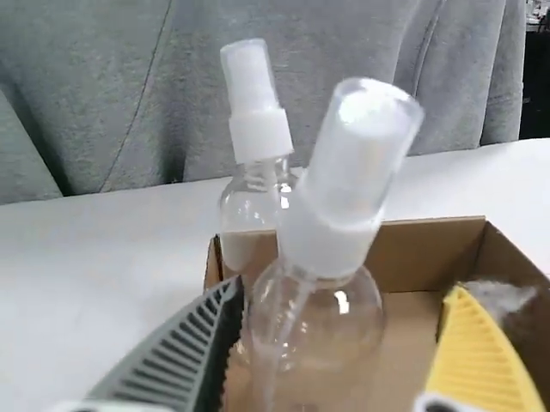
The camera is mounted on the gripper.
[request] What's nearer the camera in this picture, the cardboard box @ (412, 258) or the spot at (388, 34)?
a) the spot at (388, 34)
b) the cardboard box @ (412, 258)
[reply] b) the cardboard box @ (412, 258)
[request] Looking at this photo, what's the depth of the spot at (102, 137)?
a) 13.4 in
b) 7.1 in
[reply] a) 13.4 in
[request] The cardboard box @ (412, 258) is how far from the spot at (85, 125)?
a) 16.8 in
b) 37.8 in
c) 25.2 in
d) 11.2 in
[reply] d) 11.2 in
[request] For this image, determine the depth of the spot at (85, 125).
a) 13.1 in
b) 42.9 in
c) 23.7 in
d) 7.3 in
[reply] a) 13.1 in
[request] The spot at (475, 97): more than 7 in from the lens or not?
a) No
b) Yes
[reply] b) Yes
[request] How far is the spot at (85, 347) to the spot at (388, 34)?
a) 25.4 in
b) 12.7 in
[reply] b) 12.7 in
[request] depth of the spot at (521, 168)
a) 29.8 in
b) 15.1 in
[reply] b) 15.1 in
